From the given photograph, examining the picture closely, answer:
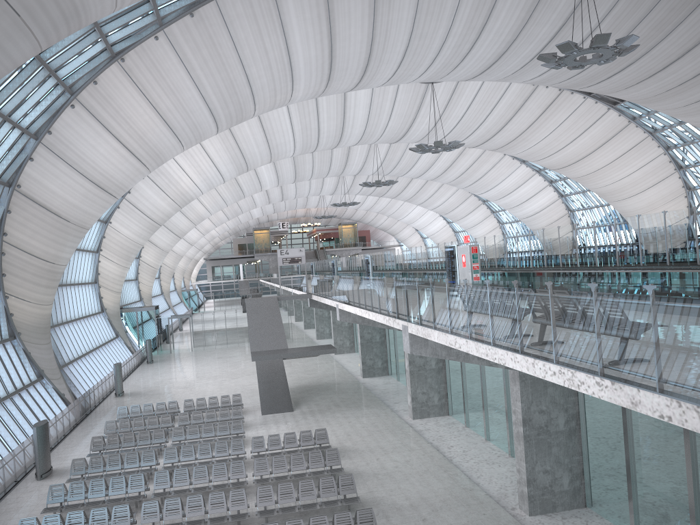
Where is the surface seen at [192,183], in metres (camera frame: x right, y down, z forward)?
(-11.97, -6.00, 46.06)

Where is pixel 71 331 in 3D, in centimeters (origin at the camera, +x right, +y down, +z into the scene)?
(-1652, 407, 3596)

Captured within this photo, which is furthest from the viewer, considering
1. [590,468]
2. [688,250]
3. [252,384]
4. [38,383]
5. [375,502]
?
[252,384]

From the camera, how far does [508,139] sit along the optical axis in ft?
170

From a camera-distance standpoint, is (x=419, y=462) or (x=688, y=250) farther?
(x=419, y=462)

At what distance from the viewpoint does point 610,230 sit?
16.7 metres

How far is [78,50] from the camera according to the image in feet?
69.8

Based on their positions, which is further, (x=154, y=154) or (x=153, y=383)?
(x=153, y=383)

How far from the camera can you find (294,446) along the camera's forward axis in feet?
67.1

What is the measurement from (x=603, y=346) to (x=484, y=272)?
15.0 metres

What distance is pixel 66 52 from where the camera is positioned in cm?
2120

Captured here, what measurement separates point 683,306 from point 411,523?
11235 mm

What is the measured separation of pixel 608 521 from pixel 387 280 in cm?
784

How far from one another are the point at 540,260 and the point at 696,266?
24.4ft

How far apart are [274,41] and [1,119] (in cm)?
1148

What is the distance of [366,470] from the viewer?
1889 cm

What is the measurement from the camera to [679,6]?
96.7ft

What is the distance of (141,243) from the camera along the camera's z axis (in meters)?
47.7

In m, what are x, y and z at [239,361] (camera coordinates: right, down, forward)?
(-8.02, 7.18, 44.05)

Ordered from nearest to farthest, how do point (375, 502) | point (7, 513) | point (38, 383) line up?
point (375, 502) → point (7, 513) → point (38, 383)

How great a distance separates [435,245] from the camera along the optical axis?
31130 mm

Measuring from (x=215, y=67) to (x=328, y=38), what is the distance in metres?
5.31

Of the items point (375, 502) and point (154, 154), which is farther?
point (154, 154)
